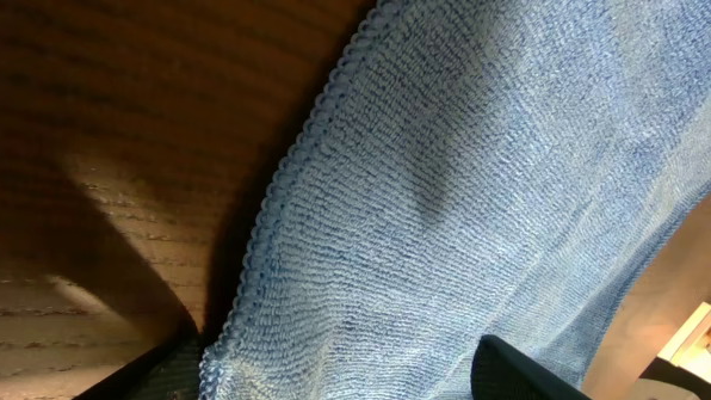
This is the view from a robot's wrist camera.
how far to strafe and how far to raise or lower to aim at the cloth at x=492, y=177
Report lengths in cm. Answer: 5.2 cm to the right and 2.9 cm up
Could you estimate how far the cloth is from the camera? Report lengths in cm. Answer: about 12.3 cm
